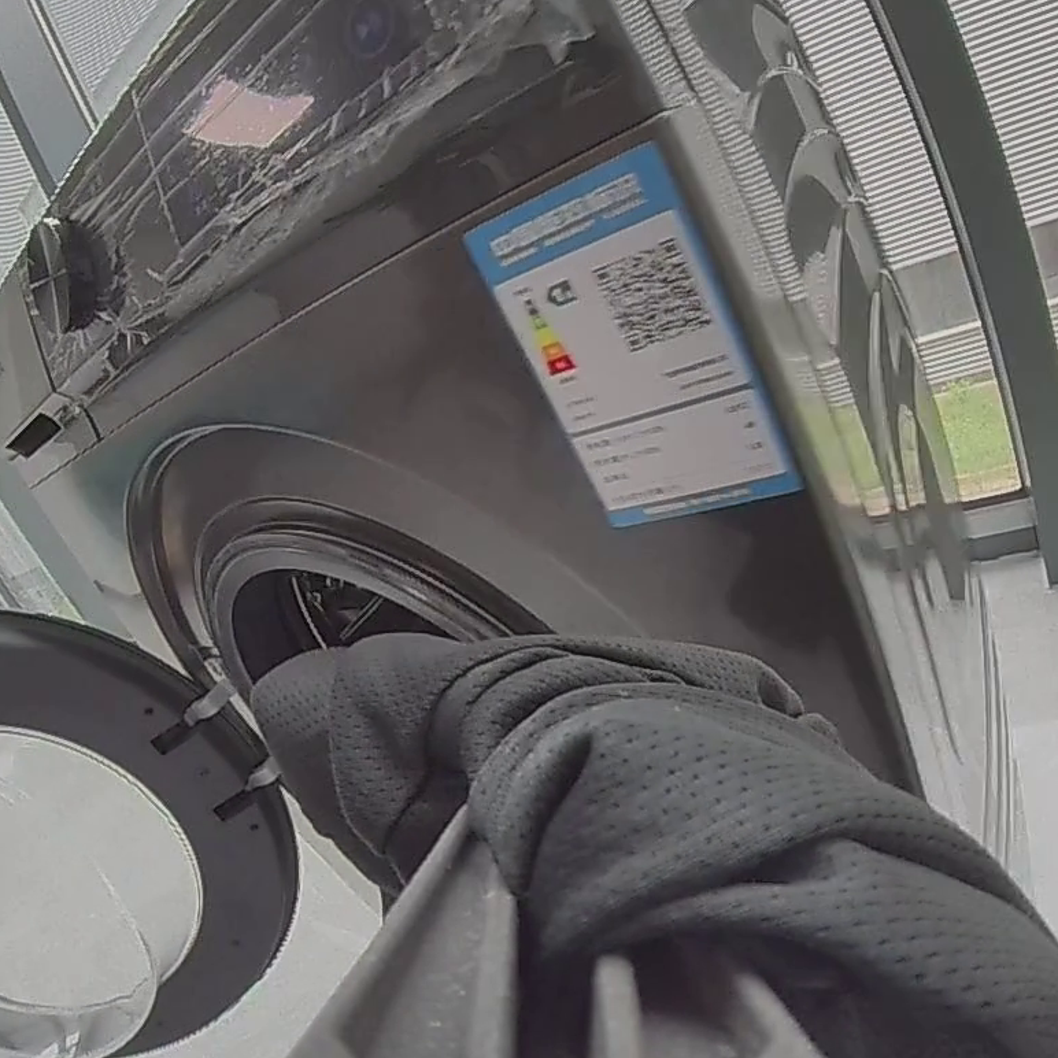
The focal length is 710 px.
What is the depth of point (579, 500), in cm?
24.1
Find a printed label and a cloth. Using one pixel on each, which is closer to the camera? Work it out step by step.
Printed label: at (599, 276), depth ≈ 19.7 cm
Cloth: at (646, 795), depth ≈ 7.1 cm
Compare the depths: 7.1 < 19.7
Closer to the camera: cloth
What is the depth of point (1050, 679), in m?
0.688
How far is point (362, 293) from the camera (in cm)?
23.7
